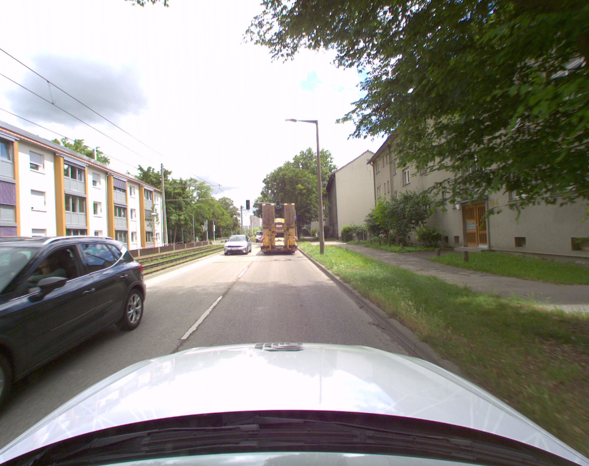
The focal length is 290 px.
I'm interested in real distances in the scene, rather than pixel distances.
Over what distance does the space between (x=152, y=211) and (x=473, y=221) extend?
29.7 m

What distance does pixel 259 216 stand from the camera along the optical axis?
50221 millimetres

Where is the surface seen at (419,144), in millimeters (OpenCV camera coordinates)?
(1546, -1083, 3772)

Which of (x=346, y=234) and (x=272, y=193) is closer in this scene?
(x=346, y=234)

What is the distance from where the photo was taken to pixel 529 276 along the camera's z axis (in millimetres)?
7951

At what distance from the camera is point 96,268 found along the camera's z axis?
12.7ft

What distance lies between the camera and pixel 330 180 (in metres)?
47.7

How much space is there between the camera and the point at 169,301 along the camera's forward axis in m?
6.52

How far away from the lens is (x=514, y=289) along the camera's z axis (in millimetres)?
6667

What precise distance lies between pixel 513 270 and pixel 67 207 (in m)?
27.3

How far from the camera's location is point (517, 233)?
1164cm

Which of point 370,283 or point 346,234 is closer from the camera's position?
point 370,283

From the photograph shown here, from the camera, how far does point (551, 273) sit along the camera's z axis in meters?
7.97

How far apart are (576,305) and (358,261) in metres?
8.02

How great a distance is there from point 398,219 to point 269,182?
35.3 m

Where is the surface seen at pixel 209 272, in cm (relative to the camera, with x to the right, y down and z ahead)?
(-343, 156, 1160)

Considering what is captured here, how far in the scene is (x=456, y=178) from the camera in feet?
16.2

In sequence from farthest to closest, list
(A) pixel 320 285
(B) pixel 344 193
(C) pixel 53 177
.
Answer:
(B) pixel 344 193 → (C) pixel 53 177 → (A) pixel 320 285

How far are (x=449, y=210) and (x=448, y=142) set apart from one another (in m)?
14.5

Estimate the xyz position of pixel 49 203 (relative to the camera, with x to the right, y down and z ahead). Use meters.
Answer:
(-17.93, -2.16, 20.38)

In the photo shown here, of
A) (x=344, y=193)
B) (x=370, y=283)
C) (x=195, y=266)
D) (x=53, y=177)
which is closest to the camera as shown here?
(x=370, y=283)

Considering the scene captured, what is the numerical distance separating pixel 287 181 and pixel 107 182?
853 inches

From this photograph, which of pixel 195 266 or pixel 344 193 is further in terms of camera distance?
pixel 344 193
